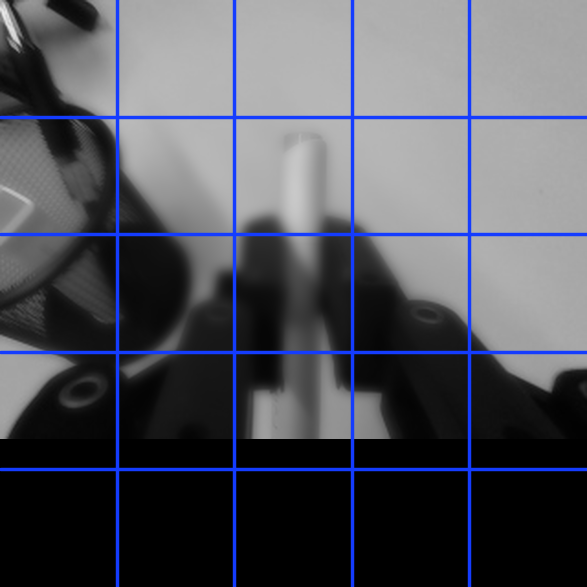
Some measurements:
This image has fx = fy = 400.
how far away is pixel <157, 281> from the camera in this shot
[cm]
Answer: 18
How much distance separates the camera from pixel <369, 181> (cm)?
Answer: 24
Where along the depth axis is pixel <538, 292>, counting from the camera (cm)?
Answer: 20
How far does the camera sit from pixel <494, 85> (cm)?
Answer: 27
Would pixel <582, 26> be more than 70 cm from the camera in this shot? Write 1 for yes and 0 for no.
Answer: 0
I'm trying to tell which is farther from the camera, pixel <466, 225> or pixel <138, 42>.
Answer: pixel <138, 42>
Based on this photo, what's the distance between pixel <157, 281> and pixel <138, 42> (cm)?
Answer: 23
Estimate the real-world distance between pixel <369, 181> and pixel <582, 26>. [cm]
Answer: 20
